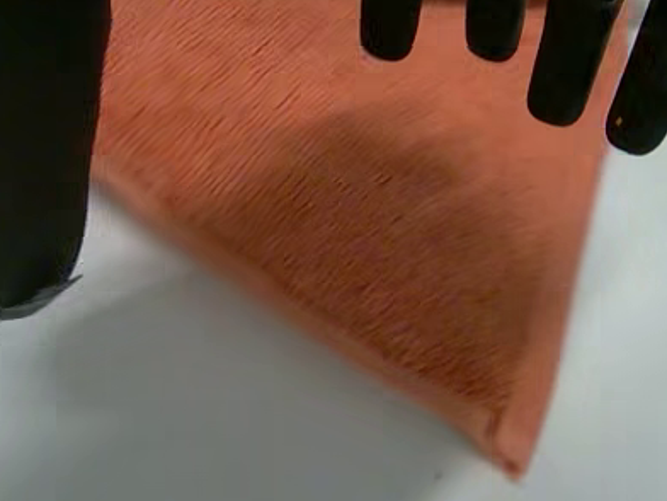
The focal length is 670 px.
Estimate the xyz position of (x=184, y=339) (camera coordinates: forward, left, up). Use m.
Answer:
(0.157, 0.034, -0.021)

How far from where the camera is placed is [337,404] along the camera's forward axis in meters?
0.161

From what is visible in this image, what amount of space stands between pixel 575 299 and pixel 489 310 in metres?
0.041

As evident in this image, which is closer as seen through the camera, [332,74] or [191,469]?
[191,469]

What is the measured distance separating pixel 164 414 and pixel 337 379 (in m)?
0.042

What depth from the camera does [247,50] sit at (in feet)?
0.729

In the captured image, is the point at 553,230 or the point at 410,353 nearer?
the point at 410,353

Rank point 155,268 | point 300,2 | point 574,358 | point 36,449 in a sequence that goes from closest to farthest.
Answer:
point 36,449, point 155,268, point 574,358, point 300,2

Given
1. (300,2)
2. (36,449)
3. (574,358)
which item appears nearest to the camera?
(36,449)

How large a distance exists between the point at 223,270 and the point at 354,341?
0.123ft

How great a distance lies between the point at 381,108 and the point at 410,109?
12 mm

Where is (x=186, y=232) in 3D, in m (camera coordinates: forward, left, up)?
(0.172, 0.037, 0.004)

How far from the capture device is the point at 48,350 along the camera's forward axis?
0.144m

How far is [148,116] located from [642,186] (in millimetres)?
198

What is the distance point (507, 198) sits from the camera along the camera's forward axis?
225mm

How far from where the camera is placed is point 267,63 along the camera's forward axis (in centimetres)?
22.2

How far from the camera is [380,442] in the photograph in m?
0.160

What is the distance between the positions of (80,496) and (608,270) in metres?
0.181

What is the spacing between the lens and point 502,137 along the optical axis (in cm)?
24.6

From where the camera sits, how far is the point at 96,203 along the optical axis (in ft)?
0.552

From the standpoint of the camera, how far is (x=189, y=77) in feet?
0.678

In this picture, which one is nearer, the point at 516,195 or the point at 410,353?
the point at 410,353

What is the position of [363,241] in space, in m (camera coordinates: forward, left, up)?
(0.192, -0.009, 0.003)
